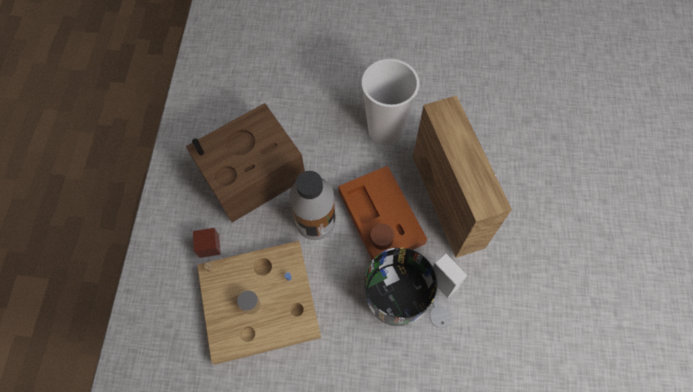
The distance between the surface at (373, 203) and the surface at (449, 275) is 146 millimetres.
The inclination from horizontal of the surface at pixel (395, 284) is 0 degrees.
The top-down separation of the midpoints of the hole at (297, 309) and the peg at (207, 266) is 121 millimetres.
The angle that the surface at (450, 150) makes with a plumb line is 89 degrees.
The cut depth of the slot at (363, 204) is 10 millimetres.
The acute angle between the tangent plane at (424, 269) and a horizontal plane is 87 degrees.
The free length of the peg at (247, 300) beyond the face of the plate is 22 millimetres.
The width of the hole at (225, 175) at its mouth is 27 millimetres.
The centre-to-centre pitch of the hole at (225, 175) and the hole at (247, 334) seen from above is 185 millimetres.
